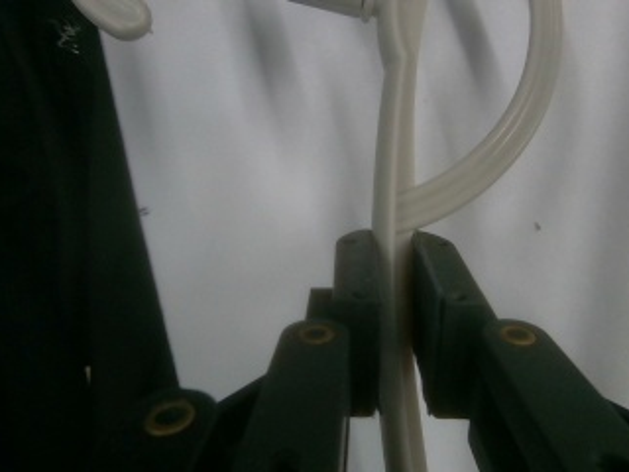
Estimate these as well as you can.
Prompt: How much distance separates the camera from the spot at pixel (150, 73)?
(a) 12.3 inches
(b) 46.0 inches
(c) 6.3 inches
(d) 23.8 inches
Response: c

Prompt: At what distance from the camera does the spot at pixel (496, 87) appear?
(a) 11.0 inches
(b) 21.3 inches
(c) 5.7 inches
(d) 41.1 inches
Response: c

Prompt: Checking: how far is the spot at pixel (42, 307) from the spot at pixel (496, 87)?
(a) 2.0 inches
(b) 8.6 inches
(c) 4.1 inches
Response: b

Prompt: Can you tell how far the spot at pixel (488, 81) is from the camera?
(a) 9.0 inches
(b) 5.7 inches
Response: b

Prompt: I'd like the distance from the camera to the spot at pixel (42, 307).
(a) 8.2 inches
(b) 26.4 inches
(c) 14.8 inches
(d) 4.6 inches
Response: a

